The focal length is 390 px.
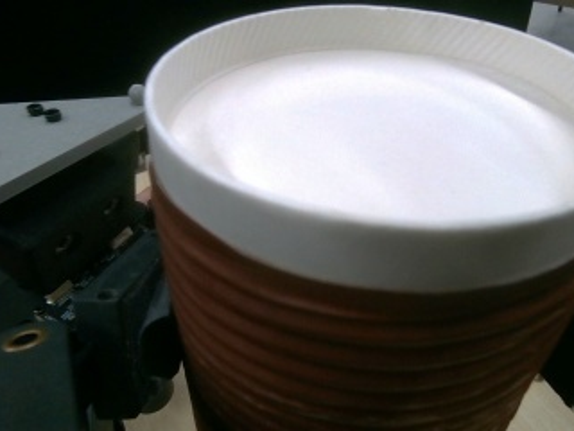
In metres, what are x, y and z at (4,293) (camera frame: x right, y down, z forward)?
(-0.097, 0.027, 0.138)

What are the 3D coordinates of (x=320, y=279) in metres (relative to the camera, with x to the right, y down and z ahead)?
(0.004, 0.008, 0.047)

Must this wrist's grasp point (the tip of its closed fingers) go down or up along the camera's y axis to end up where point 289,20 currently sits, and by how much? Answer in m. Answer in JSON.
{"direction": "up", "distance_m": 0.054}

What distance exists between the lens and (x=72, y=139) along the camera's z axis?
117 mm

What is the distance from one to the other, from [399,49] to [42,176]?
0.335 feet

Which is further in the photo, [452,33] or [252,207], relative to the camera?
[452,33]

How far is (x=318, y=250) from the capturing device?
0.145ft

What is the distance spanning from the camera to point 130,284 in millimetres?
69

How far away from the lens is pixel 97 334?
6.5 cm

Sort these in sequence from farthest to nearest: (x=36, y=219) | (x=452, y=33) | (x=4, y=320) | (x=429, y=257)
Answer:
(x=4, y=320) > (x=36, y=219) > (x=452, y=33) > (x=429, y=257)

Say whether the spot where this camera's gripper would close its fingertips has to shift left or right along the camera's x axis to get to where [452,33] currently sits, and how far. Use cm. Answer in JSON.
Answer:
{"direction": "right", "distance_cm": 2.5}

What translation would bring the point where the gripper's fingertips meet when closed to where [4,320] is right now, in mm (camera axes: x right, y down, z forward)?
(-109, 27, 22)

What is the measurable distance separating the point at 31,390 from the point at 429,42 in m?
0.102

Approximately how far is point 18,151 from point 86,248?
3.4cm

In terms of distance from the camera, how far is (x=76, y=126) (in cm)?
12.2

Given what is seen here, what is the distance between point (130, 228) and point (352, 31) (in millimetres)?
102

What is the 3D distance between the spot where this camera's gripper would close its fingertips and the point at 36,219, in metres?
0.085

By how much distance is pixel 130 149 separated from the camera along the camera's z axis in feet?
0.442

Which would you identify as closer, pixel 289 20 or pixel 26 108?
pixel 289 20

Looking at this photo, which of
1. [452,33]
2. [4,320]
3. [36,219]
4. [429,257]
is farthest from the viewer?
[4,320]

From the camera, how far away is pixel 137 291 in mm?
69

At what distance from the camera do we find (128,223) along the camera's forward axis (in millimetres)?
143

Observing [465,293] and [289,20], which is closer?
[465,293]

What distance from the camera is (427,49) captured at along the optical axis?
0.302 ft

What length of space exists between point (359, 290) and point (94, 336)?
46mm

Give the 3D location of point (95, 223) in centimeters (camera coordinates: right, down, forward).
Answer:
(-6.1, 0.3, 12.8)
